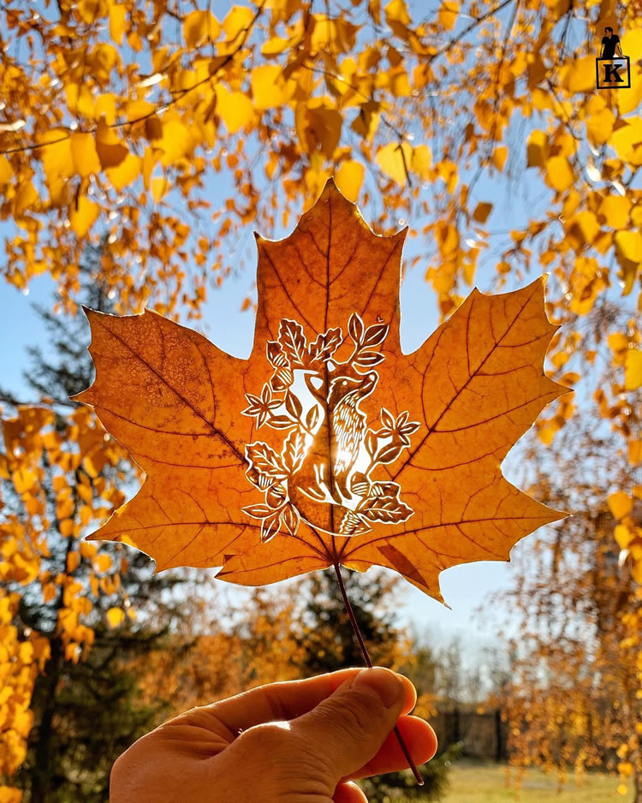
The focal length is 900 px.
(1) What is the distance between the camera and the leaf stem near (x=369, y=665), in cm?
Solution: 31.3 cm
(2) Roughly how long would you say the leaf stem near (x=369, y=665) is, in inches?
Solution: 3.1 in
